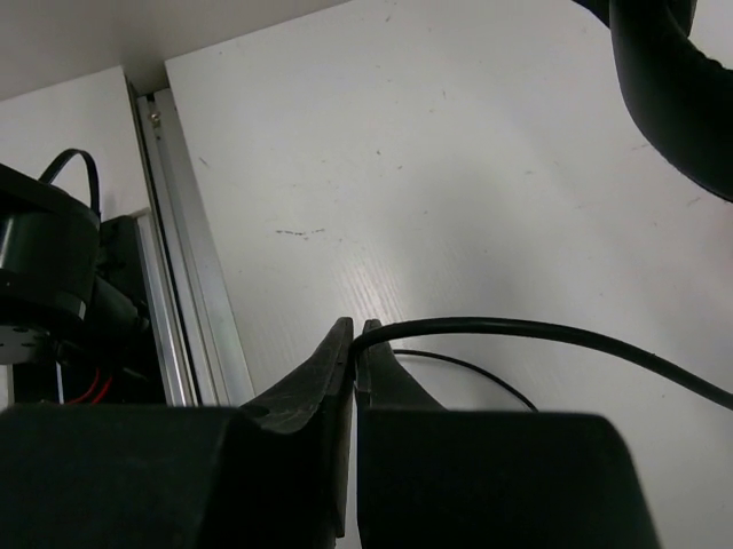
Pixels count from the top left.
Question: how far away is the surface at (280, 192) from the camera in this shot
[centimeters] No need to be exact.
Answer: 39 centimeters

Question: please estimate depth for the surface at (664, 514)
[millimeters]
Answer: 270 millimeters

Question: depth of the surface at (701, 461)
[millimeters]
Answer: 281 millimeters

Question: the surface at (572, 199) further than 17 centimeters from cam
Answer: yes

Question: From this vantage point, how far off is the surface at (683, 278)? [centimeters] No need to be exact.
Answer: 33 centimeters

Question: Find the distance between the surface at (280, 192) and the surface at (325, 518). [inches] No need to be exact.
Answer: 14 inches

